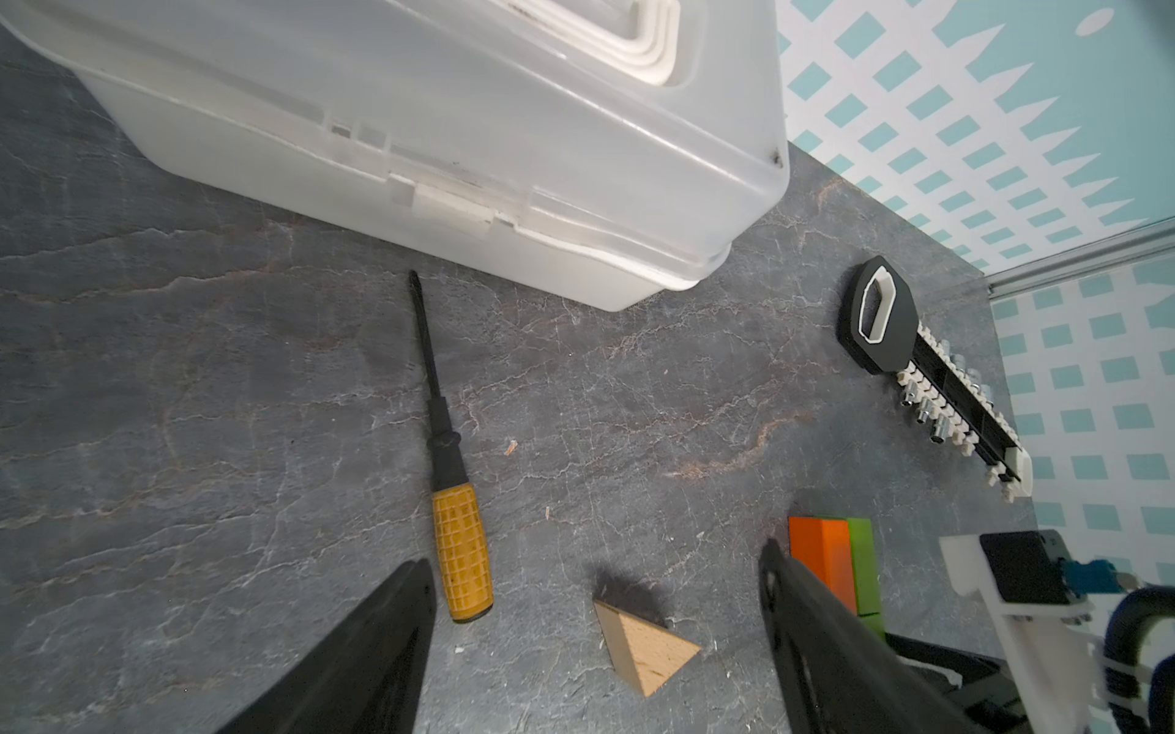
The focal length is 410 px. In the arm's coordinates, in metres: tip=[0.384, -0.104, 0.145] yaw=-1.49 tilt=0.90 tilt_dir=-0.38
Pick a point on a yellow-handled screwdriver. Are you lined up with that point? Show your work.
Yellow-handled screwdriver: pixel (461, 552)
Where the gripper would land if lowered straight down: (476, 544)
Gap right in the image: about -0.006 m
Gap up in the image: about -0.003 m
Image right, in the arm's axes = (cos(yaw), sin(yaw)) = (cos(-1.49), sin(-1.49)) = (0.081, -0.997)
Image up, in the arm's axes = (-sin(yaw), cos(yaw)) = (0.997, 0.081)
Move = gap right * image right + gap up * image up = -0.006 * (0.081, -0.997) + (-0.003) * (0.997, 0.081) = (-0.003, 0.006) m
Target = tip + move = (0.384, -0.104) + (-0.003, 0.006) = (0.381, -0.098) m
Length of the move = sqrt((-0.003)^2 + 0.006^2) = 0.007 m
Lined up (within 0.02 m)? 0.007 < 0.02, so yes
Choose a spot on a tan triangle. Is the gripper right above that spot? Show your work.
Tan triangle: pixel (641, 649)
Where the gripper would land if lowered straight down: (476, 544)
Gap right in the image: about 0.085 m
Gap up in the image: about -0.049 m
Image right, in the arm's axes = (cos(yaw), sin(yaw)) = (cos(-1.49), sin(-1.49)) = (0.081, -0.997)
Image up, in the arm's axes = (-sin(yaw), cos(yaw)) = (0.997, 0.081)
Move = gap right * image right + gap up * image up = 0.085 * (0.081, -0.997) + (-0.049) * (0.997, 0.081) = (-0.042, -0.089) m
Target = tip + move = (0.384, -0.104) + (-0.042, -0.089) = (0.342, -0.193) m
Length of the move = sqrt((-0.042)^2 + (-0.089)^2) = 0.098 m
Lined up (within 0.02 m)? 0.098 >= 0.02, so no
